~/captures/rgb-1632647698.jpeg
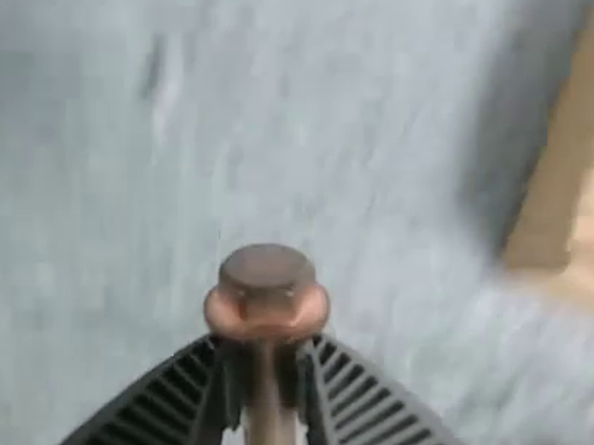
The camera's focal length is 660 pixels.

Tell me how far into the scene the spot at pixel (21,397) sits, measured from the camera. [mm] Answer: 261
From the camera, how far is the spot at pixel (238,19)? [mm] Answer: 285
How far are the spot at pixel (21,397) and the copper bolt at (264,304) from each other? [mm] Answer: 195
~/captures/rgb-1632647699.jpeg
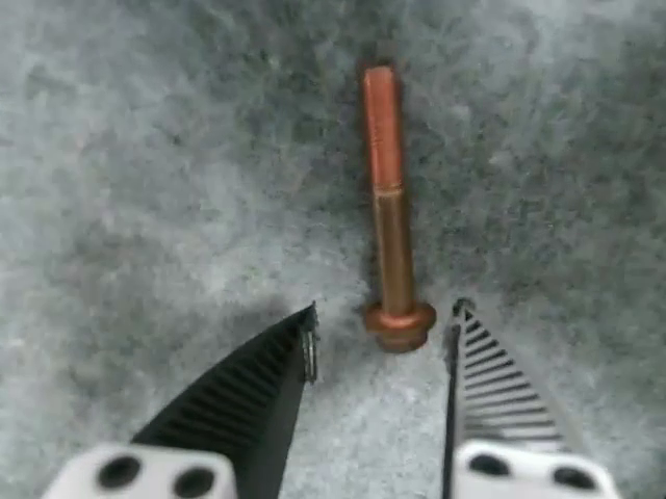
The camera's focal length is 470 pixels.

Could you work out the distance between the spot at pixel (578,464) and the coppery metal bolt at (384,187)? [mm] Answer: 79
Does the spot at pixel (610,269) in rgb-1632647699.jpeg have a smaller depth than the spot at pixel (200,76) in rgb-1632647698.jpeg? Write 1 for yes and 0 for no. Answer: 1
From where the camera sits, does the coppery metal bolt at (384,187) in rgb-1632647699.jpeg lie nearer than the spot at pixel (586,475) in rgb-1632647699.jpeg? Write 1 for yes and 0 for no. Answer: 0
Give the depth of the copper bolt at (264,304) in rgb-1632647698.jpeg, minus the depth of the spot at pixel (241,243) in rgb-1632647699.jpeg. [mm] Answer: -42
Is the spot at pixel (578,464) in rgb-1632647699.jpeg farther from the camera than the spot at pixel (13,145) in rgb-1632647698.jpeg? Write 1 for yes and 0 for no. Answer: 0
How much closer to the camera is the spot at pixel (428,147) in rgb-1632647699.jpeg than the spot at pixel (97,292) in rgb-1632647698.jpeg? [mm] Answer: 136
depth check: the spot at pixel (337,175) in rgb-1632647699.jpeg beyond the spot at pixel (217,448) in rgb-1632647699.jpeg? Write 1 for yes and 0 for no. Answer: 1
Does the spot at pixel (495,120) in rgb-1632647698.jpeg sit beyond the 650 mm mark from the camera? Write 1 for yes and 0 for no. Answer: 0
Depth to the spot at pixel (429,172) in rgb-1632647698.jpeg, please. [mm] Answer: 285
